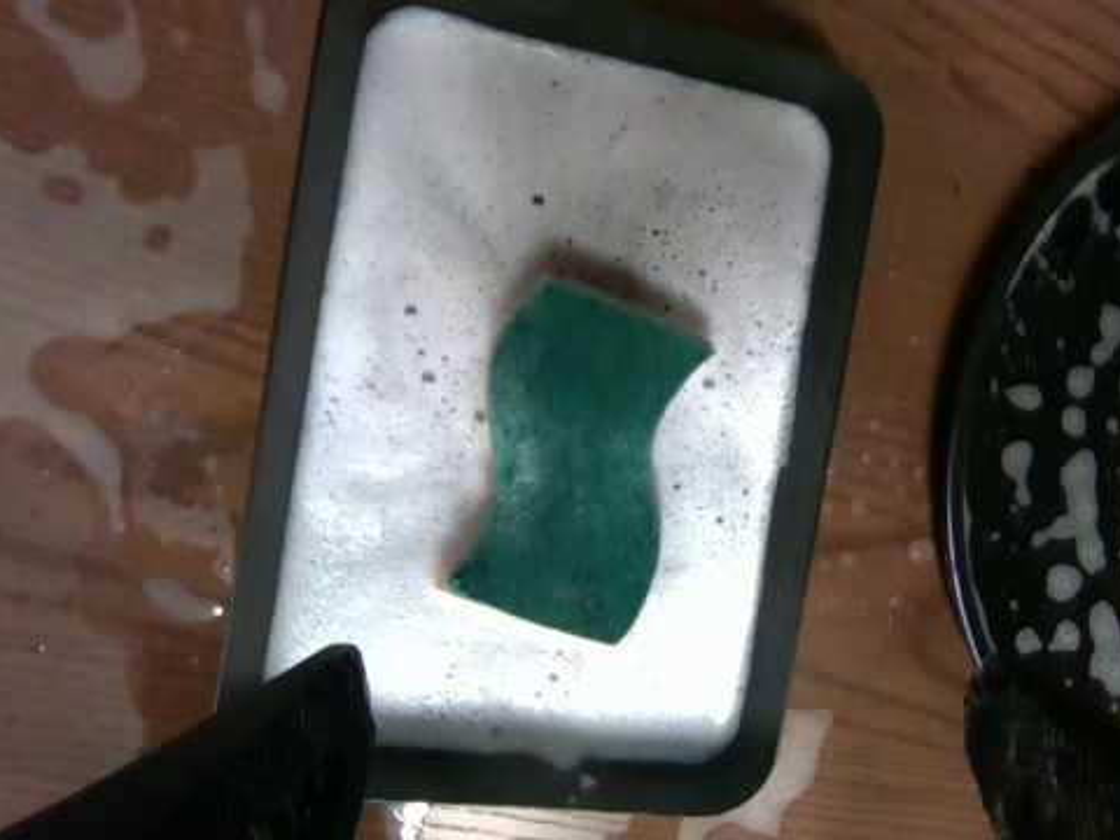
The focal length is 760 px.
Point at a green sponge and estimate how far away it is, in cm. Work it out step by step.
Position in the image: (579, 458)
Opposite edges: (533, 622), (615, 299)
Apparent span = √((615 - 533)² + (622 - 299)²) = 333 px
Real span ≈ 11.5 cm
Depth = focal length · real span / apparent span = 760 · 11.5 / 333 = 26.2 cm
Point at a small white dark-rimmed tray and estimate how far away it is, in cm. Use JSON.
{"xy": [834, 351], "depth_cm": 29.6}
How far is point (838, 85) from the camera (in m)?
0.29
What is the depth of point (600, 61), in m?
0.27
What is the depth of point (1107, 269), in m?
0.33
